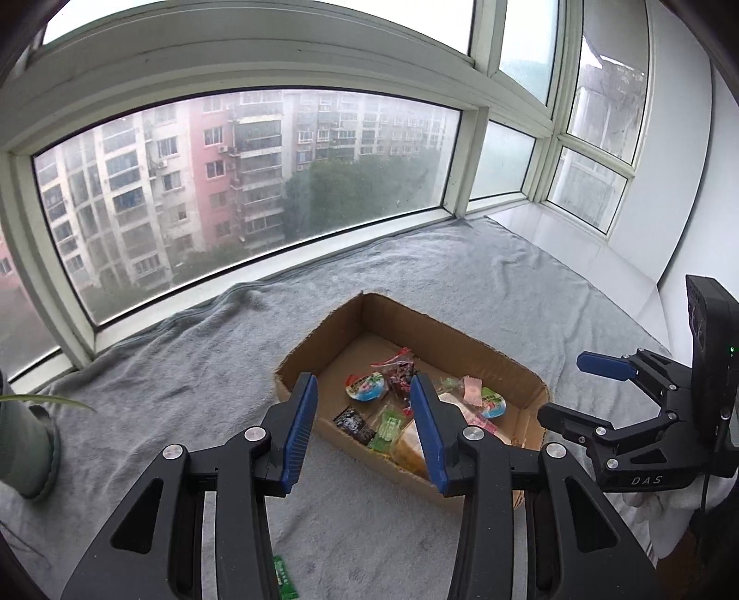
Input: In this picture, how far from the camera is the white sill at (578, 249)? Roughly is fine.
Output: 87 cm
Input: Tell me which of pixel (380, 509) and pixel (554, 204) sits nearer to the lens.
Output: pixel (380, 509)
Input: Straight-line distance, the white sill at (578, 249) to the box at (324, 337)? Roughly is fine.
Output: 107 cm
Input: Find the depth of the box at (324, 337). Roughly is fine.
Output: 31 cm
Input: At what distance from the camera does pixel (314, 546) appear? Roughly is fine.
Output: 18 cm
